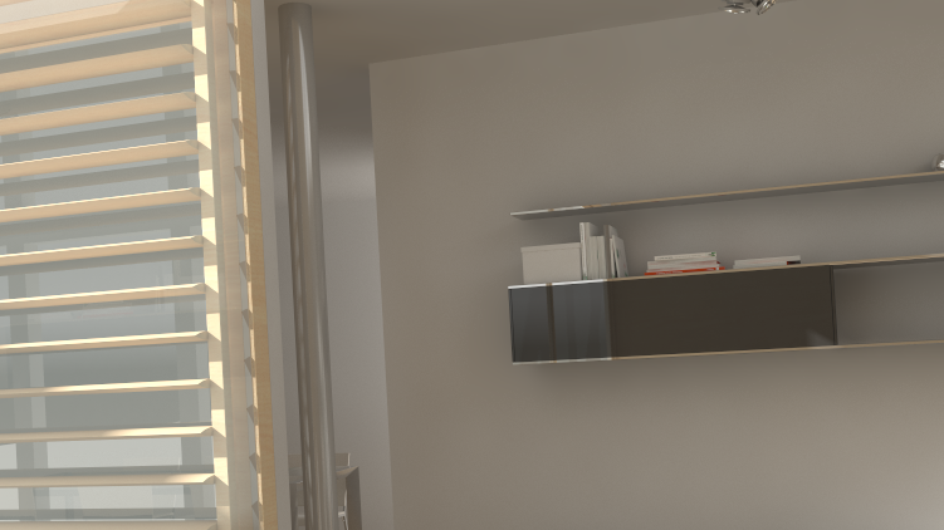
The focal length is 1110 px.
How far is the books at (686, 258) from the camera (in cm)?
428.3
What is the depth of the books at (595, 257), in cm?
441.6
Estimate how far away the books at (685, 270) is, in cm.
428.3
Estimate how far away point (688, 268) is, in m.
4.280
